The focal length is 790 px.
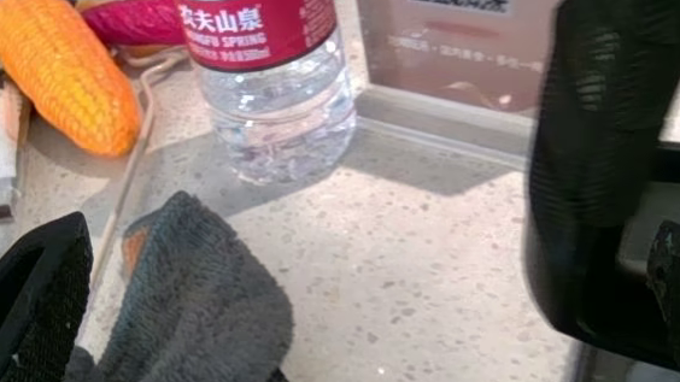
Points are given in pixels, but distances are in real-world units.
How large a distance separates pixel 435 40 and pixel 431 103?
1.26 inches

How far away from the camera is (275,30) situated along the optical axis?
29.6cm

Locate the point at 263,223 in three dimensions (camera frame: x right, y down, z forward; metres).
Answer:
(-0.033, 0.014, 0.331)

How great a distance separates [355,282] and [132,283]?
8.4 centimetres

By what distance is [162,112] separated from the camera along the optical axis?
1.337 ft

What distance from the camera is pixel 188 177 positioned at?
36.3cm

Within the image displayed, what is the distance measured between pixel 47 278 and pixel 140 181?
0.269 metres

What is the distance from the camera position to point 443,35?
0.338m

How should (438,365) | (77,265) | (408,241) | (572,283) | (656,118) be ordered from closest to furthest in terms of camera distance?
1. (77,265)
2. (656,118)
3. (572,283)
4. (438,365)
5. (408,241)

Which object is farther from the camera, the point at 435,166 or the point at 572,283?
the point at 435,166

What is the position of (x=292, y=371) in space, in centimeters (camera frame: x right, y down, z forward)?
(-1.7, 6.4, 27.0)

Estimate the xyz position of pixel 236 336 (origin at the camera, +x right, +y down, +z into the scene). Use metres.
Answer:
(-0.030, 0.042, 0.221)

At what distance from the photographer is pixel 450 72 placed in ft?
1.144

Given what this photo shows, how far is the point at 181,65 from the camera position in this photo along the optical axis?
439mm

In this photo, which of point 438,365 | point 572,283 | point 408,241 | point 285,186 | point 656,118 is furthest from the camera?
point 285,186

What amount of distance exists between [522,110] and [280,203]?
109 millimetres

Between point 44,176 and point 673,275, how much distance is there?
331mm

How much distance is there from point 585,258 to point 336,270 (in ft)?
0.501

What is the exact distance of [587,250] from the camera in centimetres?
15.8

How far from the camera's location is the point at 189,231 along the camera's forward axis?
0.293 meters

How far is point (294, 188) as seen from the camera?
13.55 inches

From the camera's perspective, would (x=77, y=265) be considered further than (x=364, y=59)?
No

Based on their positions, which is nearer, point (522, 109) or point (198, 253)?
point (198, 253)
